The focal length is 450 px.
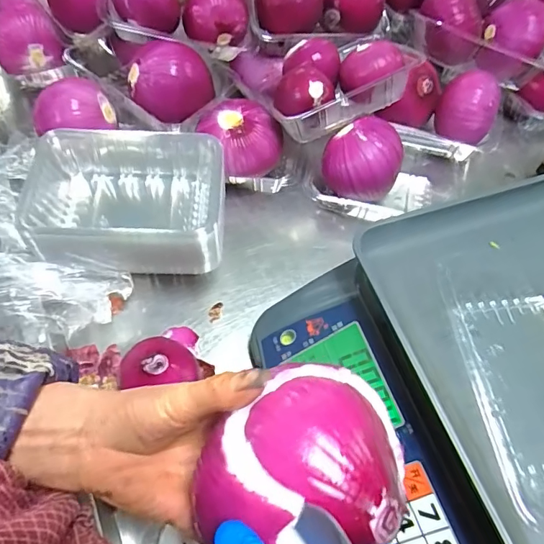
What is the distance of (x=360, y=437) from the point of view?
227 millimetres

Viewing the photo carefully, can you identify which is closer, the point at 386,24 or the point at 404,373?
the point at 404,373

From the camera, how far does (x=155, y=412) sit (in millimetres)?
226

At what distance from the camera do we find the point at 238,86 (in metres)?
0.56

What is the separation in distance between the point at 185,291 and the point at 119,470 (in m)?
0.28

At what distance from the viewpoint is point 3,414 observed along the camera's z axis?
0.24 meters

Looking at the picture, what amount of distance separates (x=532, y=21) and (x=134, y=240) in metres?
0.54

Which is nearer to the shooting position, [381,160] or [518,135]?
[381,160]

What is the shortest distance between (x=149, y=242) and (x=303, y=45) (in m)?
0.30

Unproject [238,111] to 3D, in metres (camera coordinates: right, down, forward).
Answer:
(-0.038, -0.185, 0.519)

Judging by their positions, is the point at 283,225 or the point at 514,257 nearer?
the point at 514,257

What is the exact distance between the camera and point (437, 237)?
37.9 cm

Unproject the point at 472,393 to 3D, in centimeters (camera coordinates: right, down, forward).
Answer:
(14.3, 8.7, 32.3)

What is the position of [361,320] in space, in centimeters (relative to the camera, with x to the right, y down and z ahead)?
(7.5, 4.1, 38.0)

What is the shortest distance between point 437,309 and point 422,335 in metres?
0.03

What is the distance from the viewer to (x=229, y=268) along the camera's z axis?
51.0cm

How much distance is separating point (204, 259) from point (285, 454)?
0.26 metres

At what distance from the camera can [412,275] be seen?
364 mm

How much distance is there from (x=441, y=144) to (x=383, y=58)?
136mm

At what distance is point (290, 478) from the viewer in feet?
0.65

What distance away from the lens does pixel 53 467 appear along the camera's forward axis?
244mm

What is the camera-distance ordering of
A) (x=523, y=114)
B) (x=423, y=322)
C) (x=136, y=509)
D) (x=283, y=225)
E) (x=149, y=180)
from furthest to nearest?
(x=523, y=114) > (x=283, y=225) > (x=149, y=180) > (x=423, y=322) > (x=136, y=509)

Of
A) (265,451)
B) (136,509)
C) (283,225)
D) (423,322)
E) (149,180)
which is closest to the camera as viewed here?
(265,451)
